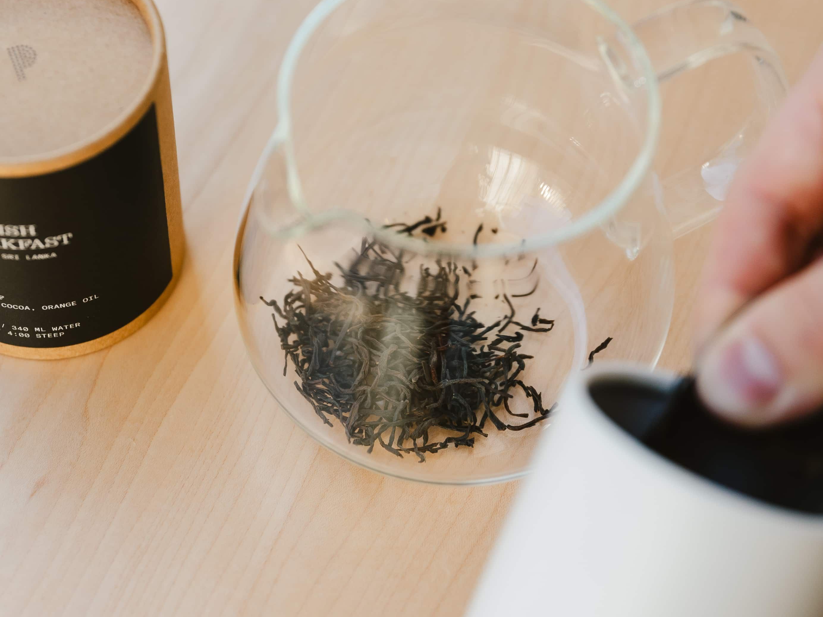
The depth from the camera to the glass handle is 43.4 cm.
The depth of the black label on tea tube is 43.4 cm.
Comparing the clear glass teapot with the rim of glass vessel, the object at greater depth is the clear glass teapot.
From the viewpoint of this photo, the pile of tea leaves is 45.5 cm away.
